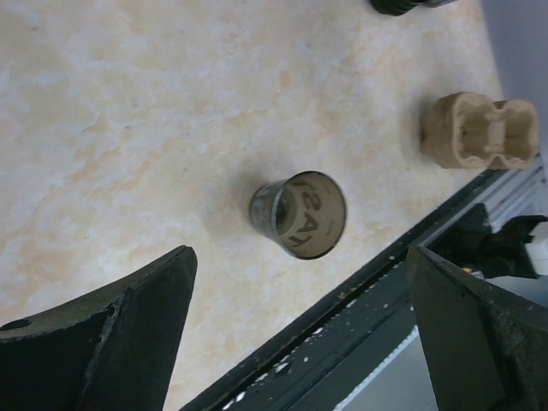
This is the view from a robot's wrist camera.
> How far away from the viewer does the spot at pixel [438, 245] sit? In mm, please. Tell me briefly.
Roughly 588 millimeters.
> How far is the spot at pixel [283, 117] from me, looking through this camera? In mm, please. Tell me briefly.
The camera is 454 millimeters from the spot at pixel [283, 117].
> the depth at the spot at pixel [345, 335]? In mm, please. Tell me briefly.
It's roughly 514 millimeters from the lens.
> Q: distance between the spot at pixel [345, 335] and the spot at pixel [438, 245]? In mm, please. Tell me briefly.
About 219 millimeters.
